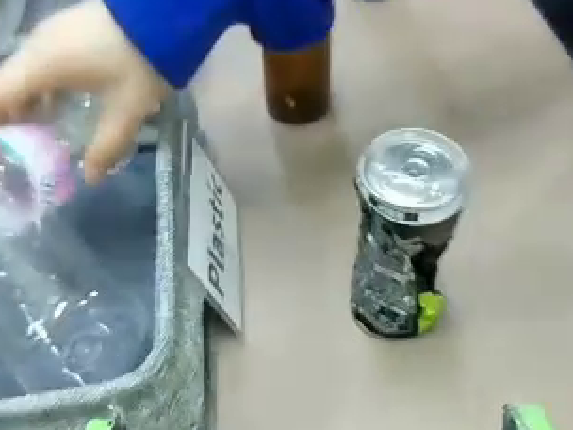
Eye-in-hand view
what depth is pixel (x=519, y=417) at 0.12 m
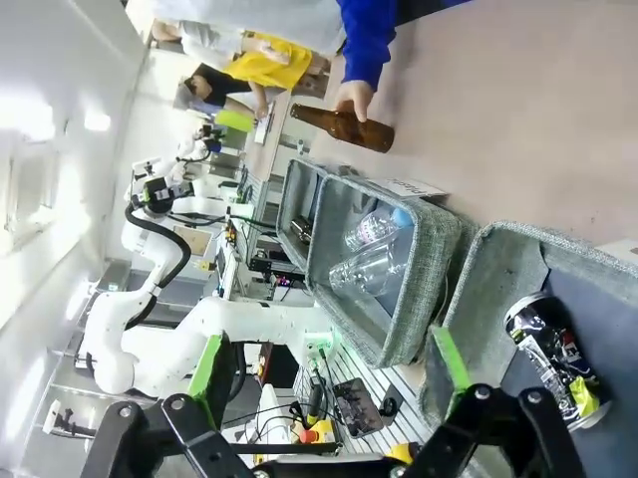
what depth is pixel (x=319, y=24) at 0.85 m
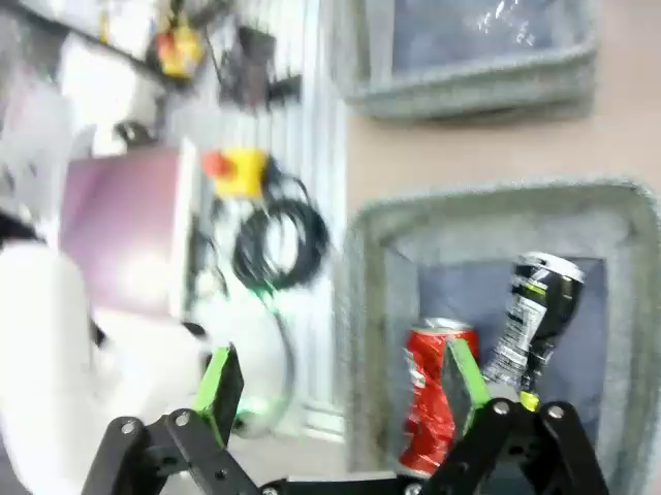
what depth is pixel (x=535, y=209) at 0.25 m
